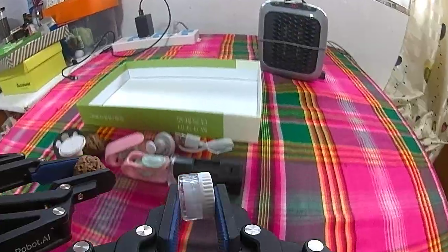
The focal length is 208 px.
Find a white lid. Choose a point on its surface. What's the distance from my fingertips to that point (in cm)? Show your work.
Where the fingertips would meet: at (196, 195), depth ≈ 12.9 cm
White lid: at (206, 196), depth ≈ 10.4 cm
Forward = object depth - fingertip depth = 10.4 - 12.9 = -2.5 cm
Right of the fingertips ≈ 0.5 cm
Down from the fingertips ≈ -0.7 cm
Distance = sqrt(forward^2 + right^2 + down^2) = sqrt((-2.5)^2 + 0.5^2 + (-0.7)^2) = 2.6 cm
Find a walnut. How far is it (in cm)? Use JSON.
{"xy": [87, 164], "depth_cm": 14.7}
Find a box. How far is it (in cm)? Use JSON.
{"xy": [162, 116], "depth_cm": 22.2}
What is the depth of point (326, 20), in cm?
23.4
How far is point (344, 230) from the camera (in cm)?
12.9
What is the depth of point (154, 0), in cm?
59.6
